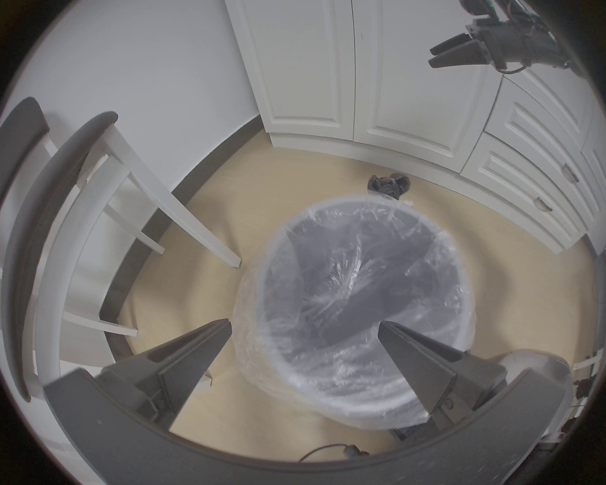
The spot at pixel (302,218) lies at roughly 7.8 in from the camera.
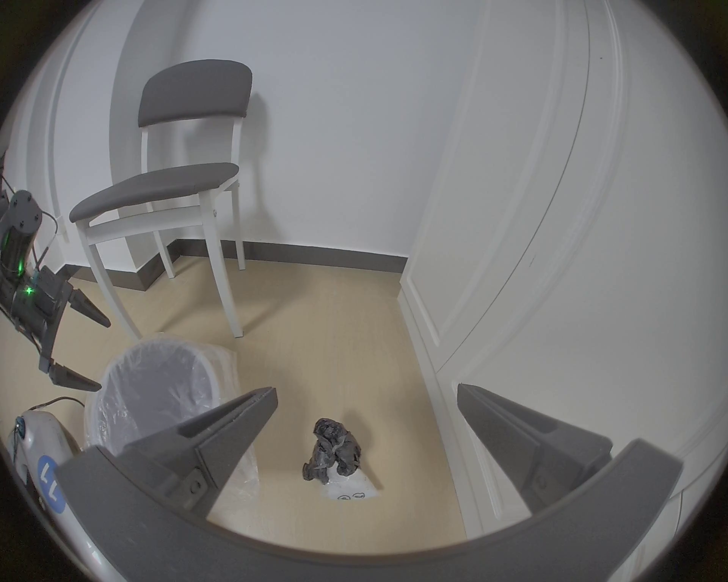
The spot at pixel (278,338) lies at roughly 22.1 in from the camera.
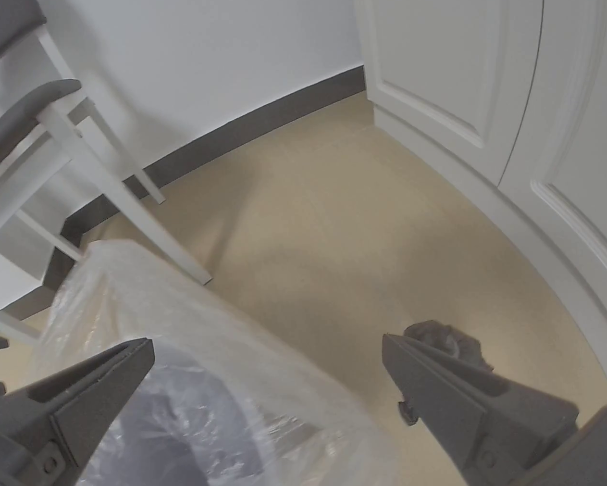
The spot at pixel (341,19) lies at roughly 23.0 in from the camera.
